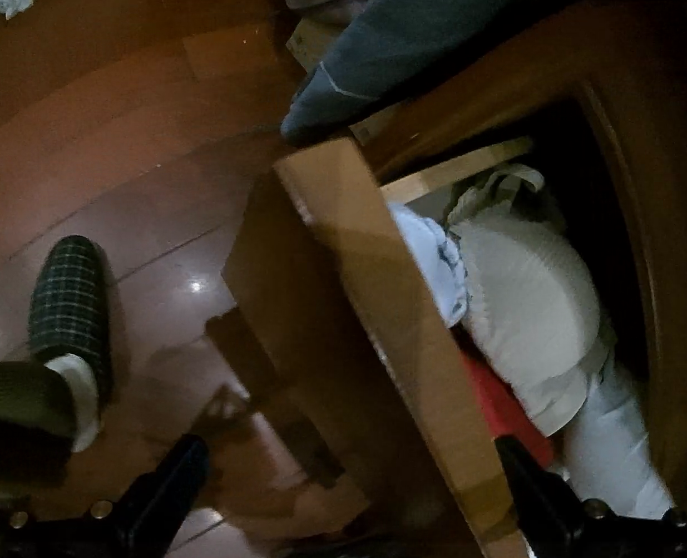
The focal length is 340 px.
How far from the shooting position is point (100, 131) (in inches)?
14.20

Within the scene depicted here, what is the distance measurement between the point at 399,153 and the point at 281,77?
42.3cm

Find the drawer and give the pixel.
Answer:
(396, 307)

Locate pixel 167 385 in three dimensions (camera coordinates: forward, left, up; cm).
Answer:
(36.7, 21.7, -12.3)

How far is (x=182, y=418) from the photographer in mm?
368

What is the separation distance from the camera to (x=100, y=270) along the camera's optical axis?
328 mm

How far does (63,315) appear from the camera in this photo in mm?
262

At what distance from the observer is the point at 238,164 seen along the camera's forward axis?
1.439 ft

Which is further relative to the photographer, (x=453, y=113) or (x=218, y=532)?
(x=218, y=532)

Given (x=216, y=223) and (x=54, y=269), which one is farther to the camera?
(x=216, y=223)

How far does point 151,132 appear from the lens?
1.285 feet

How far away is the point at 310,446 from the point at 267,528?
14.5cm

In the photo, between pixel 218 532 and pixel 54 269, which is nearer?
pixel 54 269

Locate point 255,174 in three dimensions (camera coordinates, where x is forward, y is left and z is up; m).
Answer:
(0.446, 0.119, 0.146)

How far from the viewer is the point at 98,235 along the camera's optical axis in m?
0.35

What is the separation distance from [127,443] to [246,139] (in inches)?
17.17

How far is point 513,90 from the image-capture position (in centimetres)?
10.8

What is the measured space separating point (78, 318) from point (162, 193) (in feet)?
0.64

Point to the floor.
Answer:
[74, 134]
